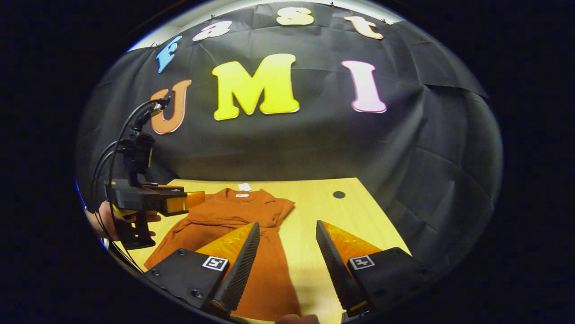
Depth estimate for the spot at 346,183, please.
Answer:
~64.6 cm.
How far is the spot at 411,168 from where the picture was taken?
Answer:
~57.7 cm.
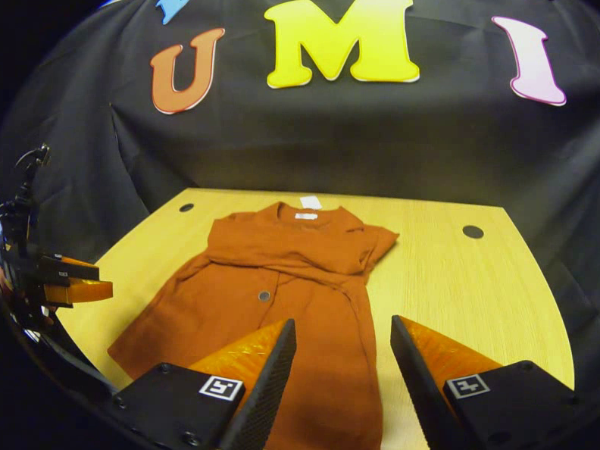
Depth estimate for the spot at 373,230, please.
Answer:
~50.7 cm.
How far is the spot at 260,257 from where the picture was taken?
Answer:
~44.8 cm.
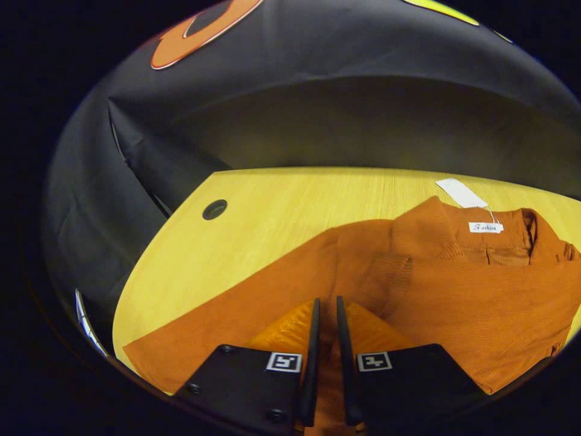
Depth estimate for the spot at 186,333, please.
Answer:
~16.7 cm.
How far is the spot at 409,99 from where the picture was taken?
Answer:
~16.4 cm.
